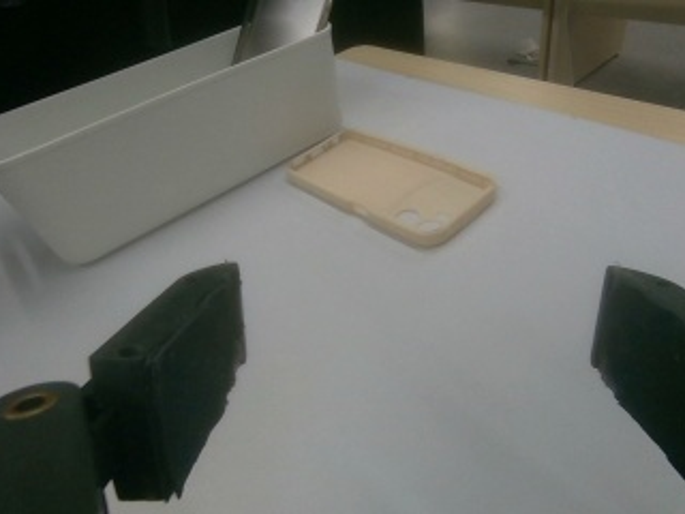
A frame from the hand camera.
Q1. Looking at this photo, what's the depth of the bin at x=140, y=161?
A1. Roughly 346 mm.

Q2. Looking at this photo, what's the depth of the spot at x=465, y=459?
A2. Roughly 203 mm.

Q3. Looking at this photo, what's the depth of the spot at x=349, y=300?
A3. Roughly 287 mm.

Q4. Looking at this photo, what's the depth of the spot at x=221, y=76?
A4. Roughly 350 mm.

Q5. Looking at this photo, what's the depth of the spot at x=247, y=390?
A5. Roughly 254 mm.

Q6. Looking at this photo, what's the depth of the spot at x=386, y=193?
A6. Roughly 360 mm.

